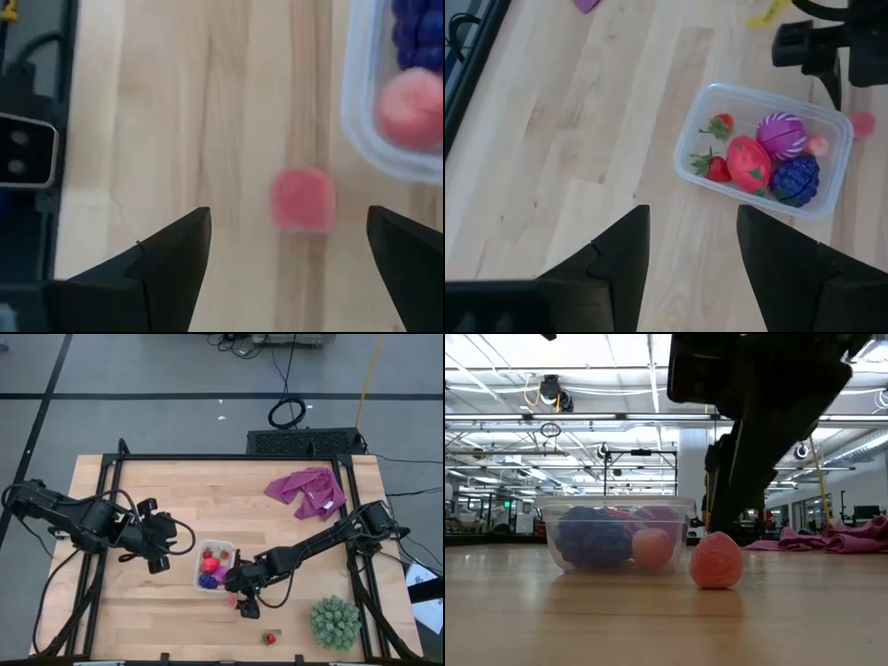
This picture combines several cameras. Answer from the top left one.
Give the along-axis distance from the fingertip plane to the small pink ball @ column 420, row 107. 1.3cm.
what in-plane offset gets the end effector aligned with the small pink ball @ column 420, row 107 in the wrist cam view 4.8cm right / 3.8cm up.
